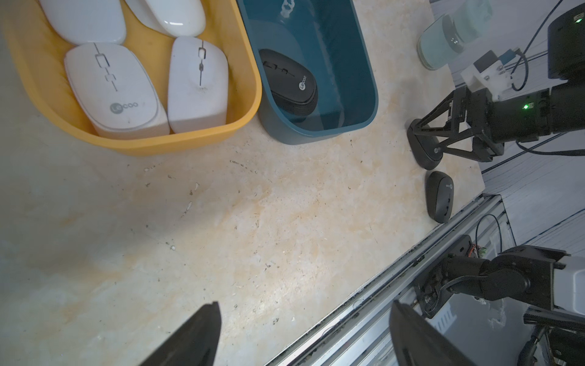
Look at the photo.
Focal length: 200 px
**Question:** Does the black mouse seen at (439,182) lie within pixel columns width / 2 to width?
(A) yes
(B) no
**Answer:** (A)

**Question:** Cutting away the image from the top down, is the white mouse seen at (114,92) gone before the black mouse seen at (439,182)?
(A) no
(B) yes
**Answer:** (B)

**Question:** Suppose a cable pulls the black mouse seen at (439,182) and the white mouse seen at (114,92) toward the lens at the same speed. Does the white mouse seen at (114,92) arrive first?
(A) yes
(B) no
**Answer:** (A)

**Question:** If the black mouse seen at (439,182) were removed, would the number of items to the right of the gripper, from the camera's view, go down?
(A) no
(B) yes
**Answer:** (B)

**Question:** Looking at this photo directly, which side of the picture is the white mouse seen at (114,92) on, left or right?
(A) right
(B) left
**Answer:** (B)

